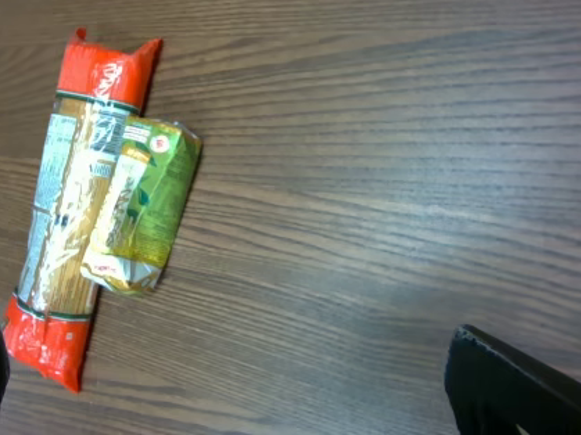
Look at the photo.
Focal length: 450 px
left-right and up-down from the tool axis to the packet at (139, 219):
Left by 7 centimetres / down by 10 centimetres.
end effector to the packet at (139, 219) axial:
23 centimetres.
